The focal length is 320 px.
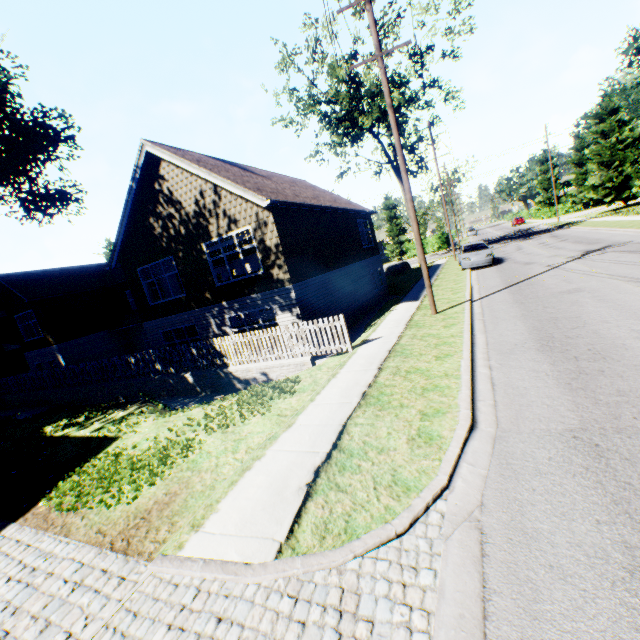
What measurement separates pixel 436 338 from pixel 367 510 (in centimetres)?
635

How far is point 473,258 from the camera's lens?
20297 mm

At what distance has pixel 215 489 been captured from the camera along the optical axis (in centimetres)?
518

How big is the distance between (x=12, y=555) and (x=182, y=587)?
3575 millimetres

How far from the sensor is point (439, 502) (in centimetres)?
372

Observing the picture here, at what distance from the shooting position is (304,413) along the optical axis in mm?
6793

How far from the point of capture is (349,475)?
448cm

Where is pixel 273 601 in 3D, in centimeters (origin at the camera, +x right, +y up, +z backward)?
(-45, -270, -307)

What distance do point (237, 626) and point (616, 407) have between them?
5.43 m

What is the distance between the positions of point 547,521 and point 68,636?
16.6 ft

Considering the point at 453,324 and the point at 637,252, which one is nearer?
the point at 453,324

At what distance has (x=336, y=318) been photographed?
408 inches

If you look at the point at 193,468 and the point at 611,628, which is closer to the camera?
the point at 611,628

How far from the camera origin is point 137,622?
10.8 ft

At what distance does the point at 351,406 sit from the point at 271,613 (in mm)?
3840

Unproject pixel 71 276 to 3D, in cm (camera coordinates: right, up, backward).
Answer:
(-1979, 346, -2548)

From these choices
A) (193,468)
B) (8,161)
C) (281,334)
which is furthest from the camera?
(8,161)

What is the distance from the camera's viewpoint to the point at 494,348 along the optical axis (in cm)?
771

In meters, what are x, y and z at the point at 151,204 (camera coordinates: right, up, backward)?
(-8.20, 5.62, -15.57)

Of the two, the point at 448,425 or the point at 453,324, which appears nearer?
the point at 448,425

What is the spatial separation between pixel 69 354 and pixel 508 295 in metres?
28.0

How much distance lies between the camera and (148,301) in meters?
17.5

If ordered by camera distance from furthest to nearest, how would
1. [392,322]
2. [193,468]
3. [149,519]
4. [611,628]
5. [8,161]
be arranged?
[8,161], [392,322], [193,468], [149,519], [611,628]
